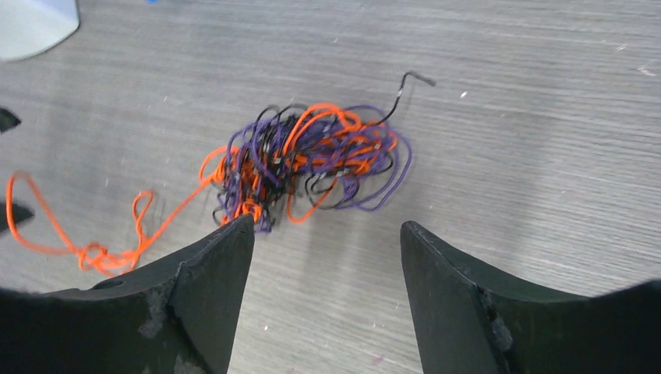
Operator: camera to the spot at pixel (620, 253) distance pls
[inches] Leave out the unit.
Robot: 7.3
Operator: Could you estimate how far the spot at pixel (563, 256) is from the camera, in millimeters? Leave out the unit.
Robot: 193
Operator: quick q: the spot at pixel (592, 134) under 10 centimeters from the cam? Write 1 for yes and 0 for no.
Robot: 0
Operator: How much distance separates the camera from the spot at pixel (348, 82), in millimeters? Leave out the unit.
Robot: 228
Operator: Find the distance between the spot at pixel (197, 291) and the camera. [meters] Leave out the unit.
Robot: 0.088
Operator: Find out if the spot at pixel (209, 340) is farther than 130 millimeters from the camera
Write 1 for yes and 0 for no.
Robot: 0
